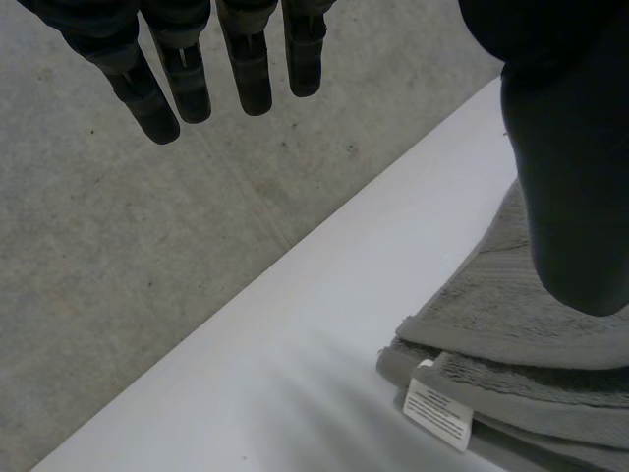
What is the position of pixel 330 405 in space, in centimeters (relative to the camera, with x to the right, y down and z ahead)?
(1.2, 13.6, 31.3)

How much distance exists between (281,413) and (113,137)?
0.444 metres

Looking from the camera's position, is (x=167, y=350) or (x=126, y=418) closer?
(x=126, y=418)

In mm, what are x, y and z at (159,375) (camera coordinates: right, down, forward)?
(-220, 192, 543)

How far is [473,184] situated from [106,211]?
0.503 meters

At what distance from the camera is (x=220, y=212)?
62.0 cm

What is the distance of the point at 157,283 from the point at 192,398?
8.11 inches

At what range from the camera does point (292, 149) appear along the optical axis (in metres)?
0.671

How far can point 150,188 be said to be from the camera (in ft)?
1.870

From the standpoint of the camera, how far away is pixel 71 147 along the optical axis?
20.53 inches

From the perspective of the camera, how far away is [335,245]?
581 millimetres

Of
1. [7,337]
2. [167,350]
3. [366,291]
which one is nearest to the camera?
[366,291]

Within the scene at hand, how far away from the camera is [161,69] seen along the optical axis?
1.858 ft

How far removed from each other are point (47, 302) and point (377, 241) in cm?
45.4

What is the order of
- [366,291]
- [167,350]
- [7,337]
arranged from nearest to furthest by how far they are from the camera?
[366,291] → [7,337] → [167,350]

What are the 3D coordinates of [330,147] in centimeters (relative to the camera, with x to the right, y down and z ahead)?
(2.8, -16.9, 70.5)

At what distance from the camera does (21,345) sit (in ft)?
1.670

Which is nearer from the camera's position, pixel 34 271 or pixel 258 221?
pixel 34 271

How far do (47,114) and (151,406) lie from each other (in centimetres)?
40.5

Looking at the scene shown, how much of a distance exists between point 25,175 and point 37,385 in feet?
0.931

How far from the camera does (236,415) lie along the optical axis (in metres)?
0.371

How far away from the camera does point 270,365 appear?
0.411m
